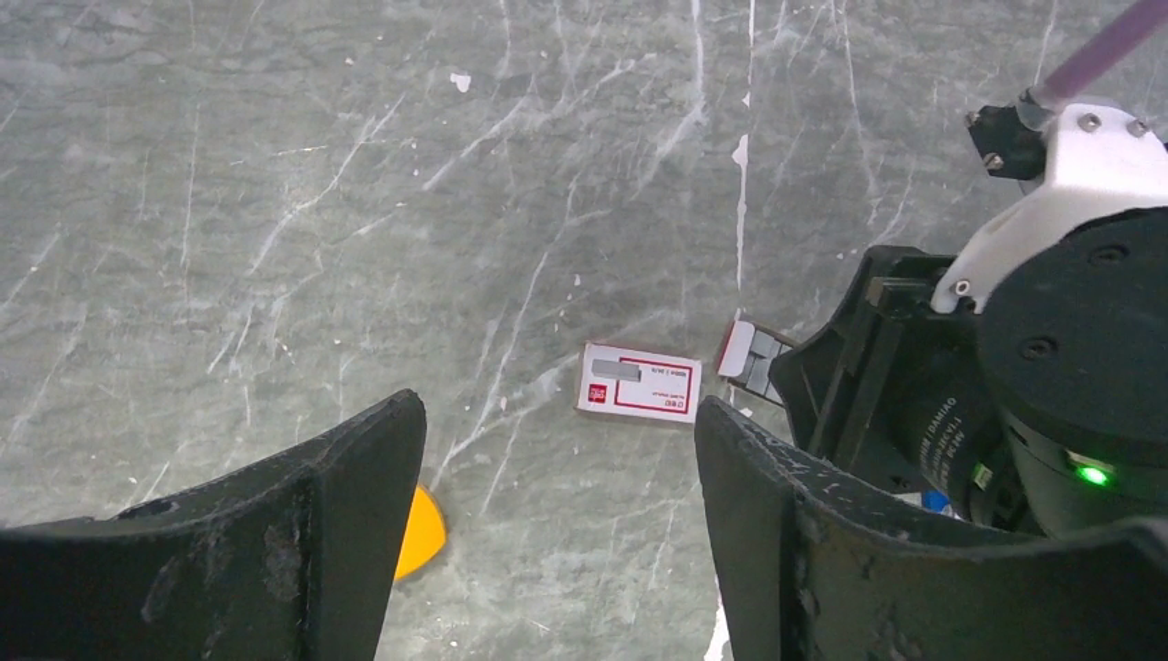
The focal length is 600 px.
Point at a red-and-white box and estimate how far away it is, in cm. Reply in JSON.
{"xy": [638, 384], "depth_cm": 33.4}
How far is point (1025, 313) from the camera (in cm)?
12.4
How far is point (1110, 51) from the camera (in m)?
0.17
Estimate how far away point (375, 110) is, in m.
0.34
